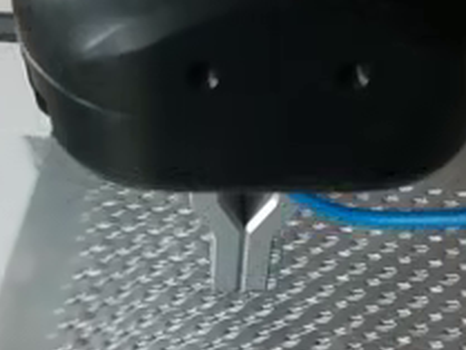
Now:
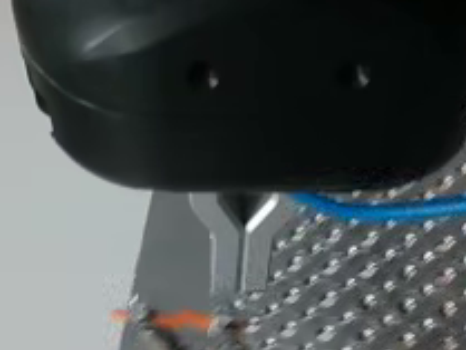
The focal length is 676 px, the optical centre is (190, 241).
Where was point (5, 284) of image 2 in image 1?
out of view
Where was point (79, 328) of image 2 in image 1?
out of view
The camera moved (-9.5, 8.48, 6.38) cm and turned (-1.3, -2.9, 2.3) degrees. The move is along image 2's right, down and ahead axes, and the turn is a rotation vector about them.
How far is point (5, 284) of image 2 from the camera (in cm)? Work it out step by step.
Match in image 1: out of view, so can't triangulate
Depth by eye ≈ 42.0 cm
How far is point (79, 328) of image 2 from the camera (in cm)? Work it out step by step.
Match in image 1: out of view, so can't triangulate
Depth by eye ≈ 39.5 cm
